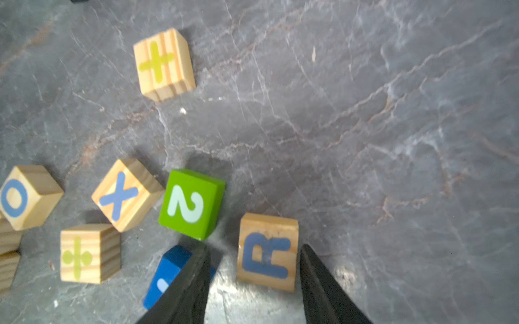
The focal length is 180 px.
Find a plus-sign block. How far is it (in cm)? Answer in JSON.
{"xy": [163, 58], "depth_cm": 10.6}
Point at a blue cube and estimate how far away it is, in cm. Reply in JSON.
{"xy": [175, 258], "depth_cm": 10.3}
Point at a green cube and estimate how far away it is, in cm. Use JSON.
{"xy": [190, 215], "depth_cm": 9.8}
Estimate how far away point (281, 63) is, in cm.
10.8
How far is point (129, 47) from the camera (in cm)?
12.7
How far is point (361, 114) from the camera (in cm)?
10.0
